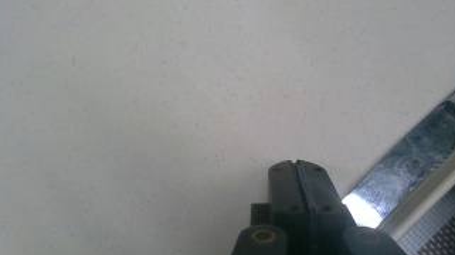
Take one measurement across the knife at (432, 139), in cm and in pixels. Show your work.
Actual size ≈ 1.5 cm
Edge pixels: (418, 125), (449, 156)
Apparent size = sqrt((449 - 418)^2 + (156 - 125)^2) = 44 px
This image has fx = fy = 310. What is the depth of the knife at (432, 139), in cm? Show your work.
Distance from the camera = focal length * actual size / apparent size = 310 * 1.5 / 44 = 10.6 cm
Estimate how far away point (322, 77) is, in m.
0.121
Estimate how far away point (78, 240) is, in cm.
11.9
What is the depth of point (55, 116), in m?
0.128
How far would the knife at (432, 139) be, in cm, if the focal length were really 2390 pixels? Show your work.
Distance from the camera = focal length * actual size / apparent size = 2390 * 1.5 / 44 = 81.5 cm
